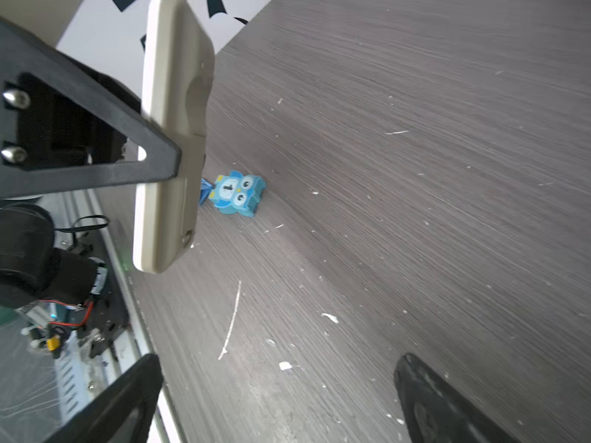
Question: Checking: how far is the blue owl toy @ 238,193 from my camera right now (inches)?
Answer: 12.5

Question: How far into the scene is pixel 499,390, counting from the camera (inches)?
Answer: 7.4

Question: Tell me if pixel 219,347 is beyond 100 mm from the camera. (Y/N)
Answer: Y.

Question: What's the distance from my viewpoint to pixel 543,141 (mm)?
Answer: 252

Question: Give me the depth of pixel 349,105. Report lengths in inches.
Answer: 13.6

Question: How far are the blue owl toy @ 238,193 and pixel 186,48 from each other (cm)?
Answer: 20.5

